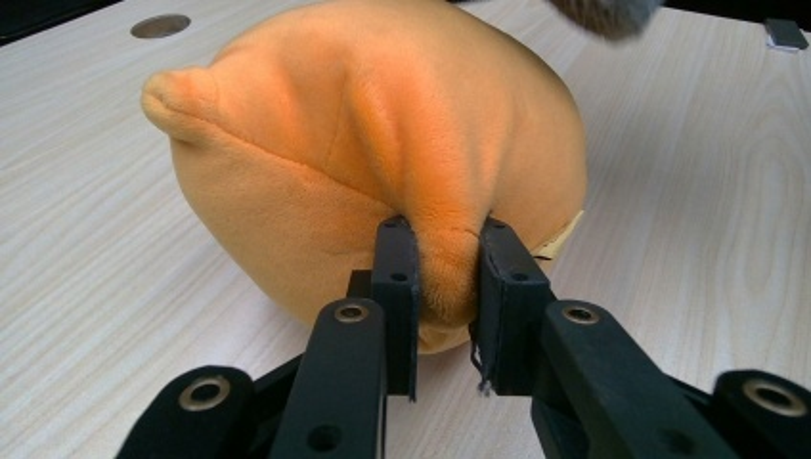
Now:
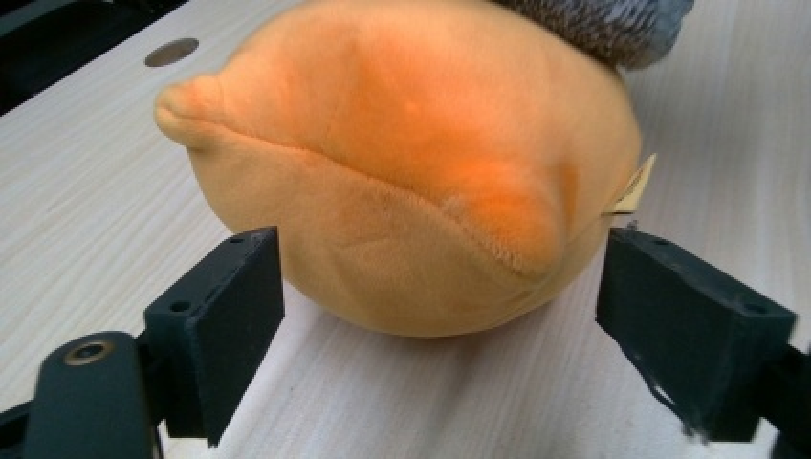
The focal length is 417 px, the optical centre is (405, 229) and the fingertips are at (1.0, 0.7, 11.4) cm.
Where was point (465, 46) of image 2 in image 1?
[445, 91]
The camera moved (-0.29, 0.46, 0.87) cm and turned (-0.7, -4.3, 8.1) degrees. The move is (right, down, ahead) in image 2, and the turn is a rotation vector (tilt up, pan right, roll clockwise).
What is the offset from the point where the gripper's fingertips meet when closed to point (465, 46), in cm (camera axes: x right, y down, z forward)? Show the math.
Match in image 1: (445, 91)
Lens distortion: small
With the camera's turn undone = (445, 91) rotated by (0.7, 4.3, -8.1) degrees = (456, 78)
Disparity in y = 78 - 46 = 32 px
Pixels from centre = 78 - 229 = -151 px
Depth = (focal length · move down - pixels from centre · move ahead) / disparity = (417 · 0.46 - (-151) · 0.87) / 32 = (191.82 - (-131.37)) / 32 = 323.19 / 32 = 10.1 cm
Right of the camera = (x - centre x) · depth / focal length = (465 - 405) · 10.1 / 417 = 1.5 cm
Down from the camera = (y - centre y) · depth / focal length = (46 - 229) · 10.1 / 417 = -4.4 cm
Offset = (right, down, depth) - fingertips = (1.5, -4.4, 10.1) - (1.0, 0.7, 11.4) = (0.5, -5.1, -1.3) cm
Between the fingers? no
